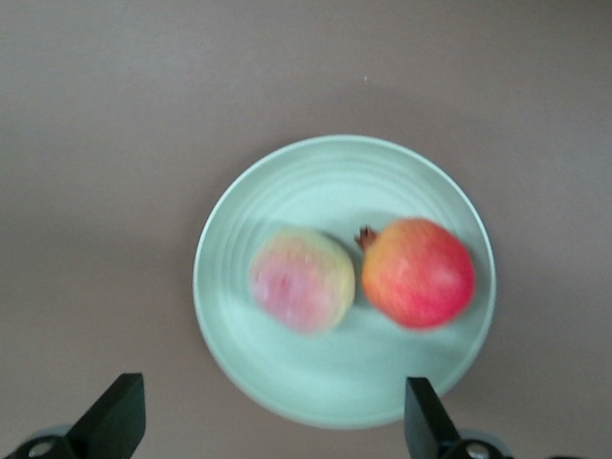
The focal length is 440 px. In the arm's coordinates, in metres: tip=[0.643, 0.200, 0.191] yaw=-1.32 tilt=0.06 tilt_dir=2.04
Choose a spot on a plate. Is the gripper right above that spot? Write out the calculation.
Plate: pixel (334, 186)
Spot straight below the gripper: (302, 289)
Gap right in the image ≈ 0.022 m
Gap up in the image ≈ 0.066 m
Image right, in the arm's axes = (cos(yaw), sin(yaw)) = (cos(-1.32), sin(-1.32)) = (0.248, -0.969)
Image up, in the arm's axes = (-sin(yaw), cos(yaw)) = (0.969, 0.248)
Move = gap right × image right + gap up × image up = 0.022 × (0.248, -0.969) + 0.066 × (0.969, 0.248) = (0.069, -0.005) m
Target = tip + move = (0.643, 0.200) + (0.069, -0.005) = (0.712, 0.195) m
Distance to move = √(0.069² + (-0.005)²) = 0.069 m
Lined up (within 0.02 m)? 0.069 ≥ 0.02, so no
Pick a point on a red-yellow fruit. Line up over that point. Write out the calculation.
Red-yellow fruit: pixel (418, 277)
Spot straight below the gripper: (302, 289)
Gap right in the image ≈ 0.075 m
Gap up in the image ≈ 0.009 m
Image right, in the arm's axes = (cos(yaw), sin(yaw)) = (cos(-1.32), sin(-1.32)) = (0.248, -0.969)
Image up, in the arm's axes = (-sin(yaw), cos(yaw)) = (0.969, 0.248)
Move = gap right × image right + gap up × image up = 0.075 × (0.248, -0.969) + 0.009 × (0.969, 0.248) = (0.027, -0.070) m
Target = tip + move = (0.643, 0.200) + (0.027, -0.070) = (0.670, 0.130) m
Distance to move = √(0.027² + (-0.070)²) = 0.075 m
Lined up before the move (within 0.02 m)? 0.075 ≥ 0.02, so no
